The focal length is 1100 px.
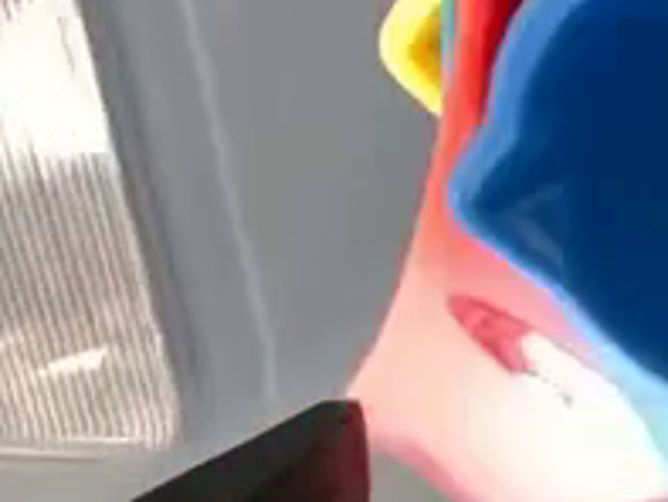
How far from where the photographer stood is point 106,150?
20.8cm

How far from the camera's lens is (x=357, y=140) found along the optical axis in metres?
0.177

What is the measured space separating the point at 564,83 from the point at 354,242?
0.359ft

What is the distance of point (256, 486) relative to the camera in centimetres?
8.8

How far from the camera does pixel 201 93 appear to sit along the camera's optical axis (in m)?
0.192

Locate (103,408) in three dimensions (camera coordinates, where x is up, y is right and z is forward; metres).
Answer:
(-0.030, -0.042, 0.229)

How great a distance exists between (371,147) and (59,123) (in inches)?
2.52

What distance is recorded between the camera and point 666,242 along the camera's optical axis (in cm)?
8.0

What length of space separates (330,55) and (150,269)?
0.190 ft

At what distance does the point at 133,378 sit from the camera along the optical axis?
222mm

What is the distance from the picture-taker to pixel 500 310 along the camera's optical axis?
0.097 meters

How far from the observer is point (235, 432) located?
0.212 metres

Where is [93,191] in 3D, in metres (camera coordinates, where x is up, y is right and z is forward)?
(0.010, -0.041, 0.212)

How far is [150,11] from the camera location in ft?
0.632

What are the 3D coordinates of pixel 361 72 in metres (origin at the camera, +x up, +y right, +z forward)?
(0.027, 0.005, 0.172)
